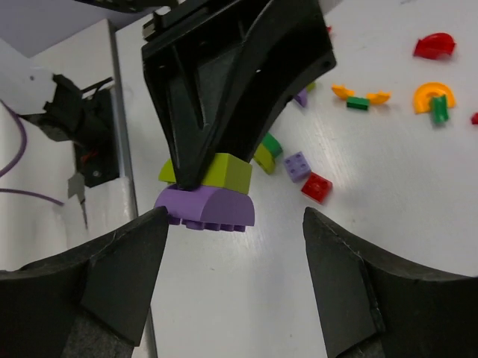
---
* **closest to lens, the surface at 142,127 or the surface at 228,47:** the surface at 228,47
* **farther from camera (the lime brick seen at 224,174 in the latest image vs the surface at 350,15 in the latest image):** the surface at 350,15 in the latest image
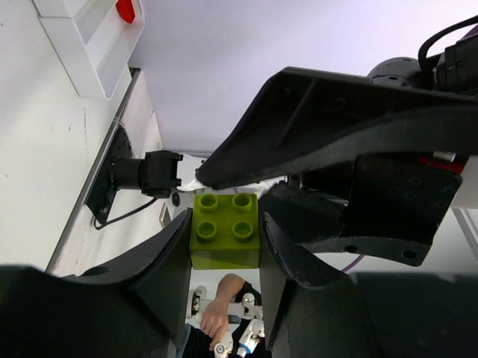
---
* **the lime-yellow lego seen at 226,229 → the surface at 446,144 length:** 101 millimeters
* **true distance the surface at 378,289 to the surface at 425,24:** 746 millimeters
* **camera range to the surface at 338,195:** 195 millimeters
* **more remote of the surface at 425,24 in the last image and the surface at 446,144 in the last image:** the surface at 425,24 in the last image
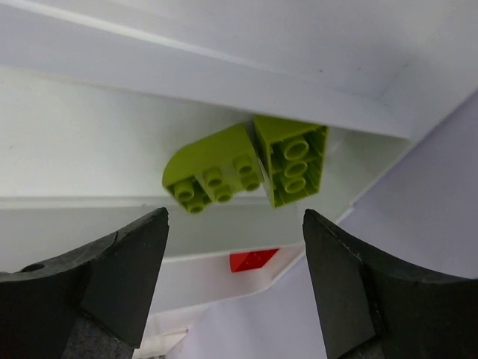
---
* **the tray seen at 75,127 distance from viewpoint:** 121 millimeters
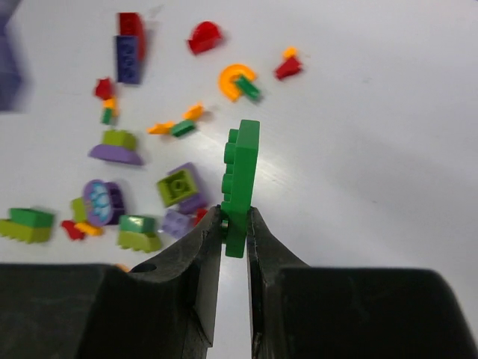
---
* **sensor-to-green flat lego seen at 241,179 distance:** 128 millimeters
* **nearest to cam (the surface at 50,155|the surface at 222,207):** the surface at 222,207
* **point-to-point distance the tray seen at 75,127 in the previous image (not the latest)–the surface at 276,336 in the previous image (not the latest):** 227 millimeters
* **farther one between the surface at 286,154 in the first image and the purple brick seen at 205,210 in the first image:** the surface at 286,154 in the first image
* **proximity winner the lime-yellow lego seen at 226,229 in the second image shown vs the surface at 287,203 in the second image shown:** the lime-yellow lego seen at 226,229 in the second image shown
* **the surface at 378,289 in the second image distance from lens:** 33 millimeters
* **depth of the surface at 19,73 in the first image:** 379 millimeters
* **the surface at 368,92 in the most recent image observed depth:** 364 millimeters
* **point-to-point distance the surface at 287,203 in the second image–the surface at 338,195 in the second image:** 37 millimeters
